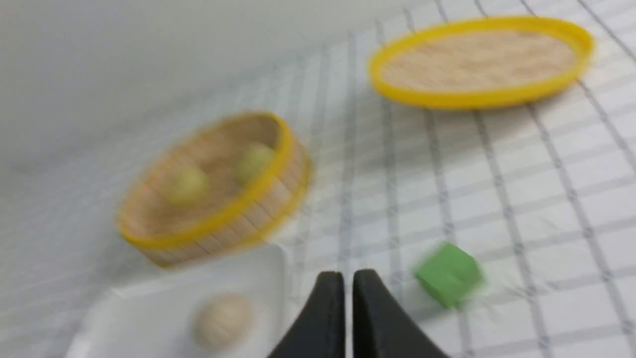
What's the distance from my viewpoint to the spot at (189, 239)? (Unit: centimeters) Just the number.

44.0

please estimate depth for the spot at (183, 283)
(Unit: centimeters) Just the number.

47.3

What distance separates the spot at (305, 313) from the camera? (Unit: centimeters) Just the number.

9.1

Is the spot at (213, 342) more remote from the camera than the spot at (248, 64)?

No

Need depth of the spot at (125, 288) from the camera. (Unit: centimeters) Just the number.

49.5

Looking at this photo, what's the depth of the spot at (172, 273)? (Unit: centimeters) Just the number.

47.7

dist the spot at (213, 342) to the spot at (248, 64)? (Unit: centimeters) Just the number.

53.7

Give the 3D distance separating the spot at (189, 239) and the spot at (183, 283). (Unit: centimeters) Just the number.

6.2

